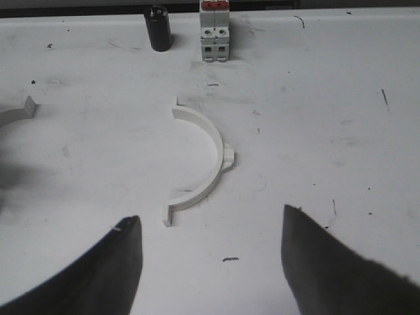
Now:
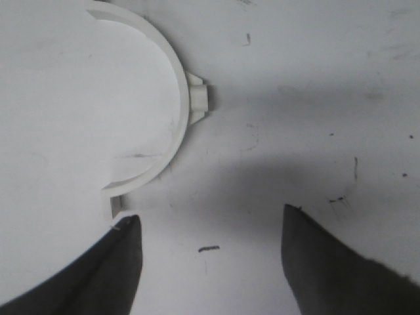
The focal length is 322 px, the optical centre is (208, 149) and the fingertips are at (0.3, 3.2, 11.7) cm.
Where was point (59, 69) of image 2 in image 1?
[147, 141]
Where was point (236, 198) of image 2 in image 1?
[251, 222]
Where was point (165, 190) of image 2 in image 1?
[202, 214]
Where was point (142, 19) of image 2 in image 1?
[202, 114]
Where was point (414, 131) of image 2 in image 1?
[370, 185]
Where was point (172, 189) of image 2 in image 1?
[207, 213]
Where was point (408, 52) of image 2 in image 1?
[356, 141]
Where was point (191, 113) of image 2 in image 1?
[223, 162]
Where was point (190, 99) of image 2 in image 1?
[223, 154]
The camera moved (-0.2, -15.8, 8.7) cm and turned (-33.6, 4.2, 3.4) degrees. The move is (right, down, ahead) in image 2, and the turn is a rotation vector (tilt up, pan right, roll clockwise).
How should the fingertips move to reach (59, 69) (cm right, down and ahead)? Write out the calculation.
In image 1: (147, 141)
Lens distortion: small
Corrected for the turn = (147, 141) rotated by (33.6, -4.2, -3.4) degrees = (98, -73)
Disparity in y = -73 − 69 = -142 px
Pixels from centre = -73 − 149 = -222 px
Depth = (focal length × move down − pixels from centre × move ahead) / disparity = (322 × (-15.8) − (-222) × 8.7) / (-142) = (-5087.6 − (-1931.4)) / (-142) = -3156.2 / (-142) = 22.2 cm
Right of the camera = (x − centre x) × depth / focal length = (59 − 208) × 22.2 / 322 = -10.3 cm
Down from the camera = (y − centre y) × depth / focal length = (69 − 149) × 22.2 / 322 = -5.5 cm
From the fingertips = (right, down, depth) − fingertips = (-10.3, -5.5, 22.2) − (0.3, 3.2, 11.7) = (-10.6, -8.7, 10.5) cm
Would the fingertips close on that exact spot? no
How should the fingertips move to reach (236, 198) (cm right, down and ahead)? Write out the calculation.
In image 1: (251, 222)
Lens distortion: small
Corrected for the turn = (251, 222) rotated by (33.6, -4.2, -3.4) degrees = (226, 25)
Disparity in y = 25 − 198 = -173 px
Pixels from centre = 25 − 149 = -124 px
Depth = (focal length × move down − pixels from centre × move ahead) / disparity = (322 × (-15.8) − (-124) × 8.7) / (-173) = (-5087.6 − (-1078.8)) / (-173) = -4008.8 / (-173) = 23.2 cm
Right of the camera = (x − centre x) × depth / focal length = (236 − 208) × 23.2 / 322 = 2.0 cm
Down from the camera = (y − centre y) × depth / focal length = (198 − 149) × 23.2 / 322 = 3.5 cm
From the fingertips = (right, down, depth) − fingertips = (2.0, 3.5, 23.2) − (0.3, 3.2, 11.7) = (1.7, 0.3, 11.5) cm
Would the fingertips close on that exact spot? no
